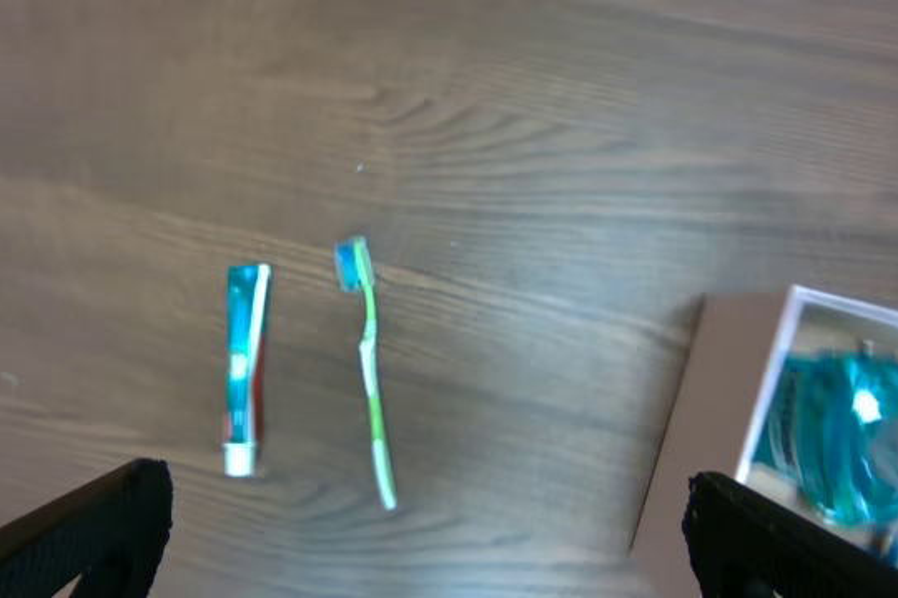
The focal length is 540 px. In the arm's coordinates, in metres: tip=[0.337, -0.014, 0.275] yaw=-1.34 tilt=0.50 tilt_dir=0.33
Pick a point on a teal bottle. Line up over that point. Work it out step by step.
Teal bottle: at (843, 391)
Spot straight below the gripper: (446, 366)
Error right in the picture ≈ 0.178 m
Error up in the picture ≈ 0.002 m
Picture right, in the arm's axes = (cos(yaw), sin(yaw)) = (cos(-1.34), sin(-1.34)) = (0.229, -0.973)
Picture up, in the arm's axes = (-sin(yaw), cos(yaw)) = (0.973, 0.229)
Move = error right · picture right + error up · picture up = 0.178 · (0.229, -0.973) + 0.002 · (0.973, 0.229) = (0.043, -0.173) m
New position = tip + move = (0.337, -0.014) + (0.043, -0.173) = (0.380, -0.187) m
Distance to move = √(0.043² + (-0.173)²) = 0.178 m
Lined up to begin with (within 0.02 m)? 0.178 ≥ 0.02, so no
